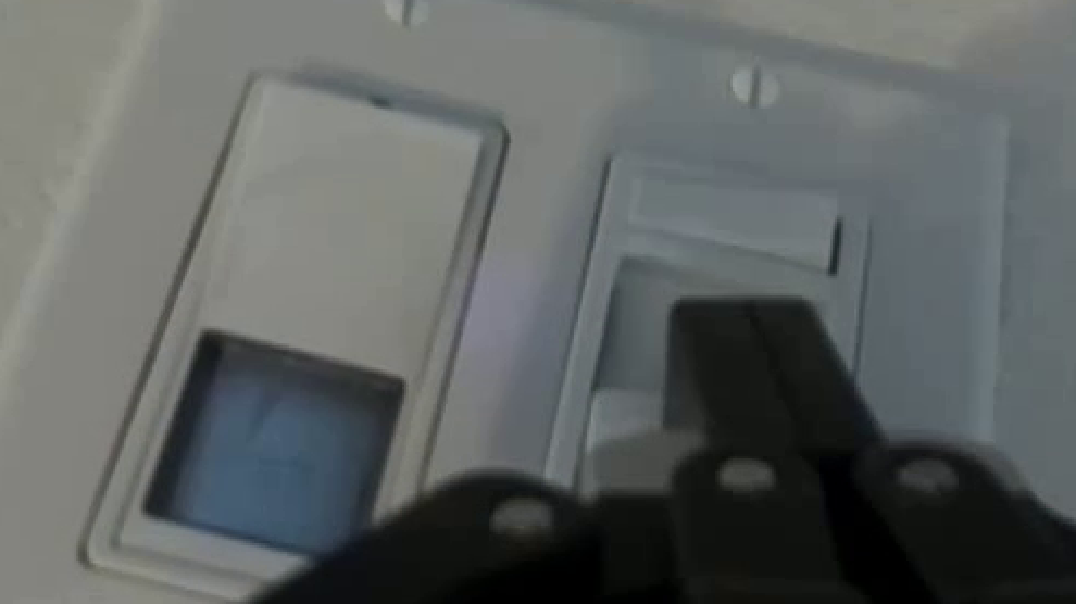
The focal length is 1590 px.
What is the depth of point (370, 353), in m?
0.18
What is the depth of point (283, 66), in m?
0.20
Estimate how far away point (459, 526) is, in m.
0.12
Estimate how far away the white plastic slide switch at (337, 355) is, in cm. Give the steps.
Real size ~ 3.2 cm
Edges: (169, 313), (441, 381)
Size in the image = sqrt((441 - 169)**2 + (381 - 313)**2) = 280 px
Distance from the camera = focal length * real size / size in the image = 1590 * 3.2 / 280 = 18.2 cm
